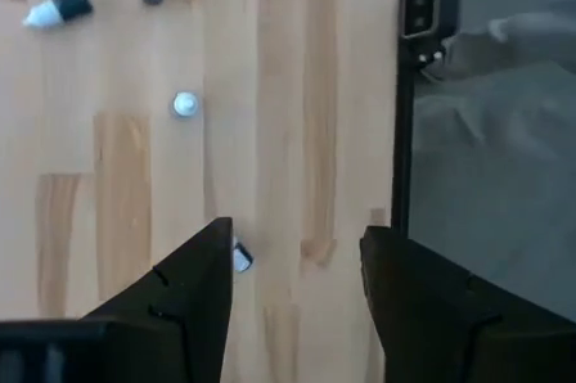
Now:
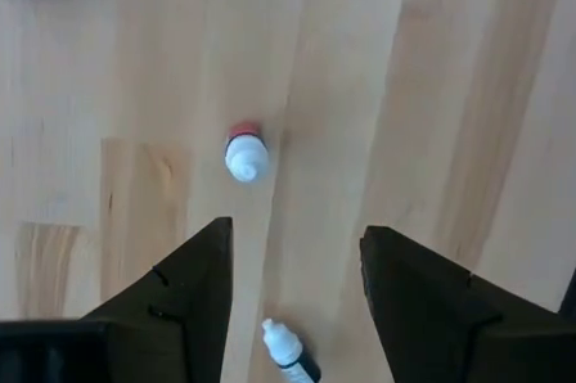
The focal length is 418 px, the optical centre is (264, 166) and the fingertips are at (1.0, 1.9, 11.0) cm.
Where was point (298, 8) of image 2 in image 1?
[202, 29]
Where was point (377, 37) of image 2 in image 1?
[247, 41]
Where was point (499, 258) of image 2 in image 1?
[347, 172]
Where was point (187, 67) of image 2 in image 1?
[142, 66]
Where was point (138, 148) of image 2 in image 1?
[116, 118]
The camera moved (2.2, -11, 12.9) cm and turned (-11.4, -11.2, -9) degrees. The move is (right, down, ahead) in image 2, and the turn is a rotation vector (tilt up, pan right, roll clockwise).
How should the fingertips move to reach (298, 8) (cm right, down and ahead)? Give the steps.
Match in image 1: (202, 29)
Lens distortion: small
With the camera's turn undone = (202, 29) rotated by (11.4, 11.2, 9) degrees = (313, -72)
Shift in y = -72 - 8 = -80 px
Pixels from centre = -72 - 166 = -238 px
Depth = (focal length * move down - pixels from centre * move ahead) / shift = (418 * (-11) - (-238) * 12.9) / (-80) = (-4598 - (-3070.2)) / (-80) = -1527.8 / (-80) = 19.1 cm
Right of the camera = (x - centre x) * depth / focal length = (298 - 264) * 19.1 / 418 = 1.6 cm
Down from the camera = (y - centre y) * depth / focal length = (8 - 166) * 19.1 / 418 = -7.2 cm
From the fingertips = (right, down, depth) - fingertips = (1.6, -7.2, 19.1) - (1.0, 1.9, 11.0) = (0.6, -9.1, 8.1) cm
Is that point where the fingertips would close? no
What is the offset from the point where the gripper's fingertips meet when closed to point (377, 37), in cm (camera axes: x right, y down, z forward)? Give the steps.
Match in image 1: (247, 41)
Lens distortion: small
With the camera's turn undone = (247, 41) rotated by (11.4, 11.2, 9) degrees = (360, -54)
Shift in y = -54 - 37 = -91 px
Pixels from centre = -54 - 166 = -220 px
Depth = (focal length * move down - pixels from centre * move ahead) / shift = (418 * (-11) - (-220) * 12.9) / (-91) = (-4598 - (-2838)) / (-91) = -1760 / (-91) = 19.3 cm
Right of the camera = (x - centre x) * depth / focal length = (377 - 264) * 19.3 / 418 = 5.2 cm
Down from the camera = (y - centre y) * depth / focal length = (37 - 166) * 19.3 / 418 = -6.0 cm
From the fingertips = (right, down, depth) - fingertips = (5.2, -6.0, 19.3) - (1.0, 1.9, 11.0) = (4.2, -7.9, 8.3) cm
Is that point where the fingertips would close? no
